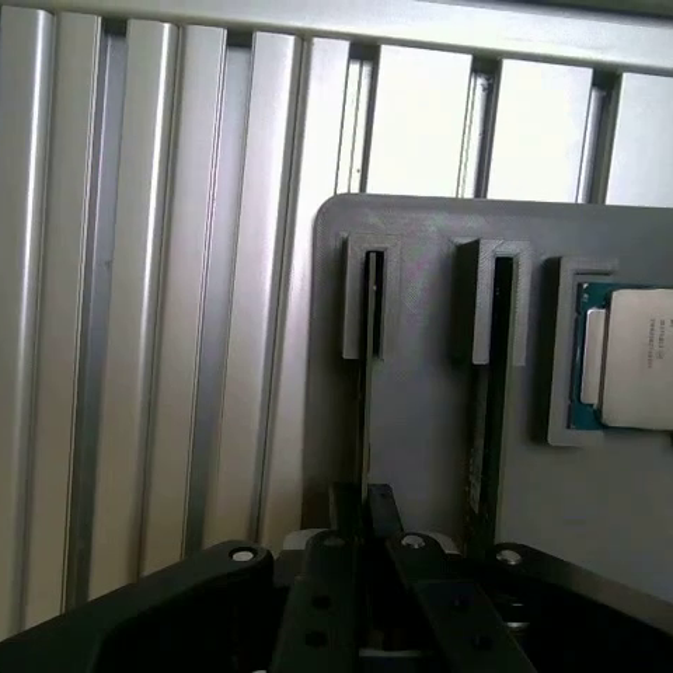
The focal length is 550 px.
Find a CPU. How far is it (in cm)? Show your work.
Position in the image: (659, 358)
Endpoints: (658, 429), (663, 288)
Size in the image = √((663 - 658)² + (429 - 288)²) = 141 px
Actual size ≈ 4.2 cm
Distance = focal length · actual size / size in the image = 550 · 4.2 / 141 = 16.4 cm
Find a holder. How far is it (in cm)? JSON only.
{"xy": [421, 419], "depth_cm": 17.7}
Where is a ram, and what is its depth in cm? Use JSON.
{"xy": [368, 366], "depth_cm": 15.1}
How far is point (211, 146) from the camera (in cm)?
17.9
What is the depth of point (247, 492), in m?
0.185
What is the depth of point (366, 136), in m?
0.180
